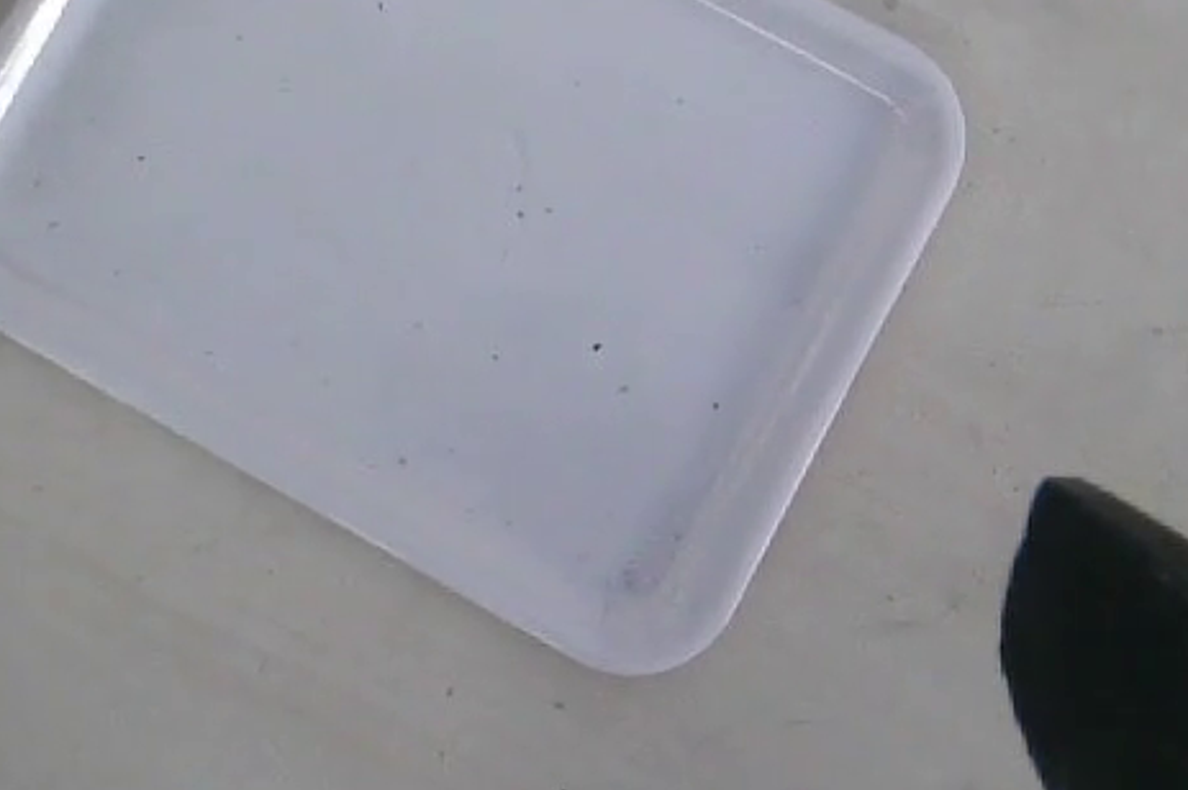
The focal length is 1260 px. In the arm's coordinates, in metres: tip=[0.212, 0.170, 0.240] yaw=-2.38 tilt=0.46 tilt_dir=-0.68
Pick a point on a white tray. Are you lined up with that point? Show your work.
White tray: pixel (463, 196)
Spot straight below the gripper: (529, 418)
Error right in the picture ≈ -0.021 m
Error up in the picture ≈ 0.065 m
Picture right, in the arm's axes = (cos(yaw), sin(yaw)) = (cos(-2.38), sin(-2.38)) = (-0.724, -0.690)
Picture up, in the arm's axes = (-sin(yaw), cos(yaw)) = (0.690, -0.724)
Move = error right × picture right + error up × picture up = -0.021 × (-0.724, -0.690) + 0.065 × (0.690, -0.724) = (0.060, -0.033) m
Target = tip + move = (0.212, 0.170) + (0.060, -0.033) = (0.272, 0.137) m
Length of the move = √(0.060² + (-0.033)²) = 0.068 m
Lined up (within 0.02 m)? 0.068 ≥ 0.02, so no
